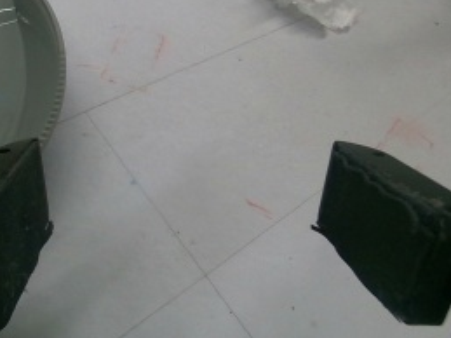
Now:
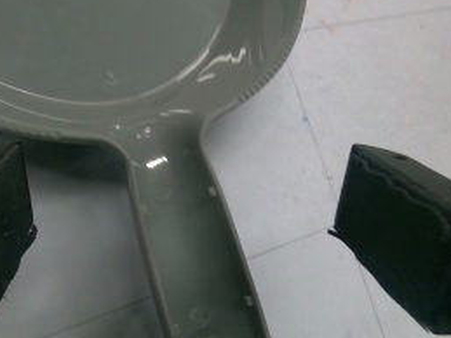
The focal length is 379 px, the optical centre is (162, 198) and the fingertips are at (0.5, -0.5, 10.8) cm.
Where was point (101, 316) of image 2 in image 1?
out of view
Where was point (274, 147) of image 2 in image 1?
[103, 222]
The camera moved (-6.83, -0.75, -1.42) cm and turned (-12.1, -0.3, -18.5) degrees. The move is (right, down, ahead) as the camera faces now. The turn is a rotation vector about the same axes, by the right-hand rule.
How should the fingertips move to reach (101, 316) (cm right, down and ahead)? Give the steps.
Same point in image 1: out of view, so can't triangulate
Depth by eye ~ 13.0 cm
Right of the camera = (x - centre x) * depth / focal length = (101 - 162) * 13.0 / 379 = -2.1 cm
Down from the camera = (y - centre y) * depth / focal length = (316 - 198) * 13.0 / 379 = 4.0 cm
From the fingertips = (right, down, depth) - fingertips = (-2.1, 4.0, 13.0) - (0.5, -0.5, 10.8) = (-2.6, 4.5, 2.2) cm
Between the fingers? no
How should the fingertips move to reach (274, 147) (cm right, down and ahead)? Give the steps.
Same point in image 1: (103, 222)
Lens distortion: small
With the camera's turn undone = (103, 222) rotated by (12.1, 0.3, 18.5) degrees = (113, 123)
Parallax in x = 113 - 274 = -161 px
Pixels from centre = 113 - 162 = -49 px
Depth = (focal length * move right - pixels from centre * move ahead) / parallax = (379 * (-6.83) - (-49) * (-1.42)) / (-161) = (-2588.57 - 69.58) / (-161) = -2658.15 / (-161) = 16.5 cm
Right of the camera = (x - centre x) * depth / focal length = (274 - 162) * 16.5 / 379 = 4.9 cm
Down from the camera = (y - centre y) * depth / focal length = (147 - 198) * 16.5 / 379 = -2.2 cm
From the fingertips = (right, down, depth) - fingertips = (4.9, -2.2, 16.5) - (0.5, -0.5, 10.8) = (4.4, -1.7, 5.7) cm
Between the fingers? no
